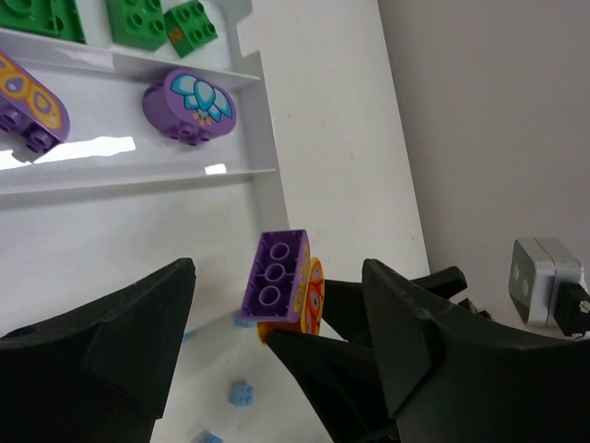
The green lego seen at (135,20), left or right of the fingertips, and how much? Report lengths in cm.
10.3 centimeters to the left
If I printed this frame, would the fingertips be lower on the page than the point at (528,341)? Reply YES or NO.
NO
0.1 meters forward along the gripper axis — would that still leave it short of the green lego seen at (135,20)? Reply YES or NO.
YES
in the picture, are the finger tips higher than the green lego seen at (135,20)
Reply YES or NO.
NO
